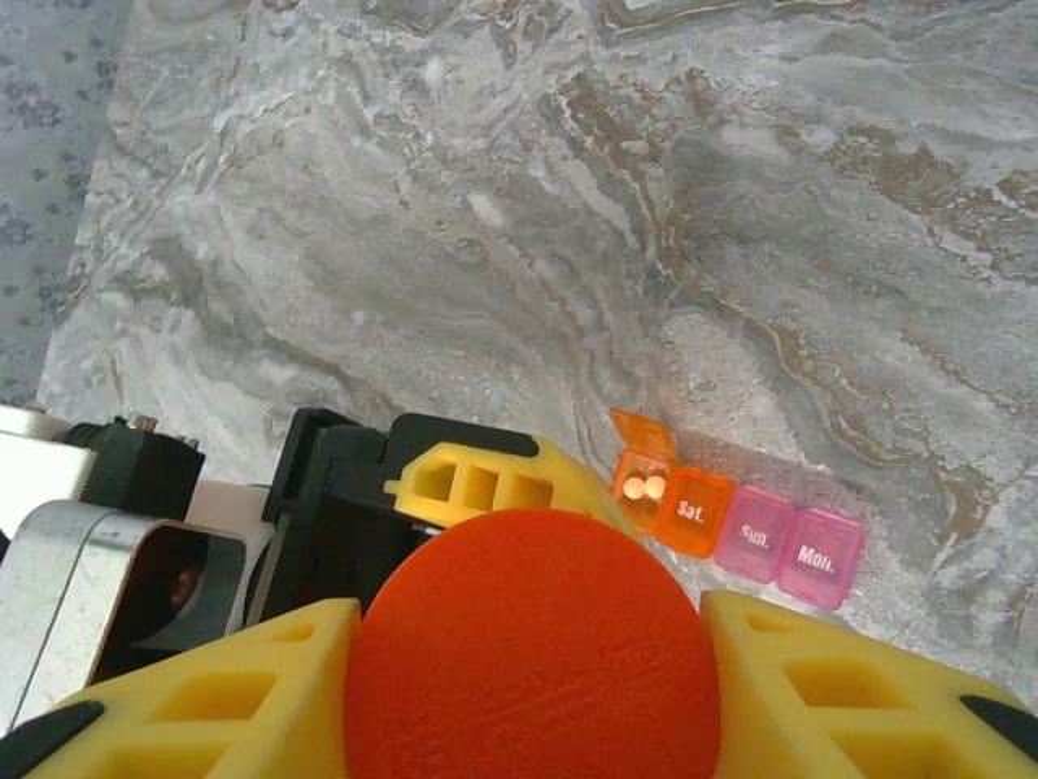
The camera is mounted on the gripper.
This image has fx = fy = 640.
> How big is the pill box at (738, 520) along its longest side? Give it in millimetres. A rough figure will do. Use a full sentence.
Judging from the image, the pill box at (738, 520) is about 39 millimetres long.
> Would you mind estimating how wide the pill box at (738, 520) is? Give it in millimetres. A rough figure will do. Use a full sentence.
Side to side, the width of the pill box at (738, 520) is about 27 millimetres.
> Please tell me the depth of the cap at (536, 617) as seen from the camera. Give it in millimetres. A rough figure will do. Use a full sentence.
Along the camera's viewing axis, the cap at (536, 617) is 82 millimetres out.
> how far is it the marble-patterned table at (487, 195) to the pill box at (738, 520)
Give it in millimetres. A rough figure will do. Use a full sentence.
Measured point to point, the marble-patterned table at (487, 195) and the pill box at (738, 520) are 241 millimetres apart.
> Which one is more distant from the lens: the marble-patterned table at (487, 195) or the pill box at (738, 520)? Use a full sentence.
Ranking the marble-patterned table at (487, 195) and the pill box at (738, 520) by depth, the farther comes out as the marble-patterned table.
